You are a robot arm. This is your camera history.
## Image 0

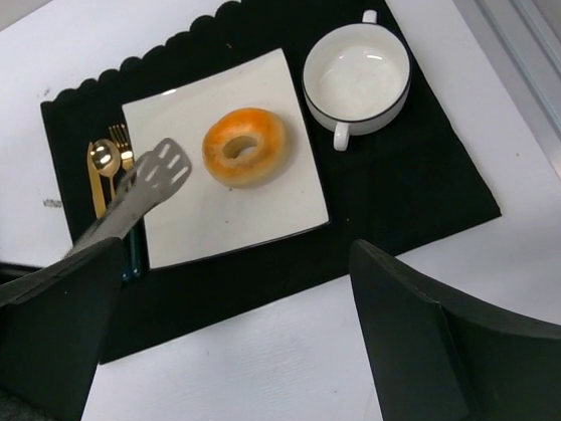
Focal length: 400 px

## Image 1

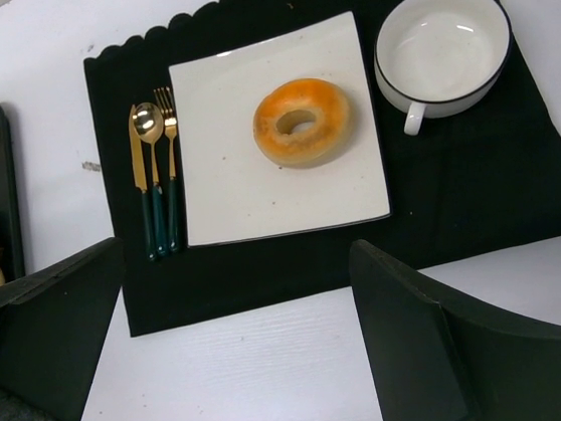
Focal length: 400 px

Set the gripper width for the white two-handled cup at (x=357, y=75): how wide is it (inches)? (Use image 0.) Around 4.4 in, I'd say.
